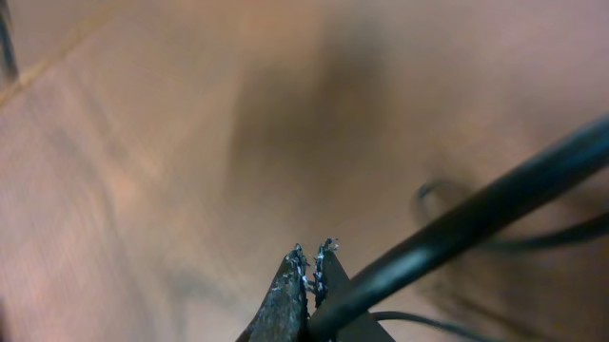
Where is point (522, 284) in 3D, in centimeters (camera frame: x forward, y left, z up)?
(20.2, -14.6, -7.6)

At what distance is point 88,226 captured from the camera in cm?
32.9

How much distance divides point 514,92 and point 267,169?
0.231 meters

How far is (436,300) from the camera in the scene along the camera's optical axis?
211 millimetres

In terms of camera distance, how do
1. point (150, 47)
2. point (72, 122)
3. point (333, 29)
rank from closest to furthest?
point (333, 29), point (72, 122), point (150, 47)

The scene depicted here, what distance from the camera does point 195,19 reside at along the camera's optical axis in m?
0.463

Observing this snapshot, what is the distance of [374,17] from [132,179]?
333 millimetres

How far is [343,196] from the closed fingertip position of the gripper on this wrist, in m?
0.175

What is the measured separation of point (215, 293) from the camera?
0.256 m

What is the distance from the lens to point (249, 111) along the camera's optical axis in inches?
13.45

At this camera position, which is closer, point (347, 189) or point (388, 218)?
point (388, 218)

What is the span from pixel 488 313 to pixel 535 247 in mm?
56

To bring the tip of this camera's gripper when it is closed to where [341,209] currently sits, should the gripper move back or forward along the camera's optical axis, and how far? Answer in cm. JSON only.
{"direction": "forward", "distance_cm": 16.6}

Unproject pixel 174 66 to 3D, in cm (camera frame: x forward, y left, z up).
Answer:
(42.0, 17.4, 14.1)

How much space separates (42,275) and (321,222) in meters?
0.297

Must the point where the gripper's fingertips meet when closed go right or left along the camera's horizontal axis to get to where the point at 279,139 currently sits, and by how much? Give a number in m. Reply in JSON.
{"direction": "left", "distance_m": 0.022}

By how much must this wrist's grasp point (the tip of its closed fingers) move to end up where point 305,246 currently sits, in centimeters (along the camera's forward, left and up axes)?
(15.9, -0.4, -2.8)

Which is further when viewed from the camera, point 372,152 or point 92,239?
point 92,239

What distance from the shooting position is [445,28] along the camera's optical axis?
1.058ft

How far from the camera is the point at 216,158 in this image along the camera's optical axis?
0.324 m

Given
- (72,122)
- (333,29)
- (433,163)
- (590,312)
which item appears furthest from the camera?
(72,122)

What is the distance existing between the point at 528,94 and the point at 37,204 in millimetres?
534

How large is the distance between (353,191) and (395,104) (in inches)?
3.81

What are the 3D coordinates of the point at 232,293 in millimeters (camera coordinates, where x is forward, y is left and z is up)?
(252, 57, -101)

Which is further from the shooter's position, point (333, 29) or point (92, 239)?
point (333, 29)

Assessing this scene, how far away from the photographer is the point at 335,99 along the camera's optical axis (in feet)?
1.041

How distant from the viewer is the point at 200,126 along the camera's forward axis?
0.352 meters
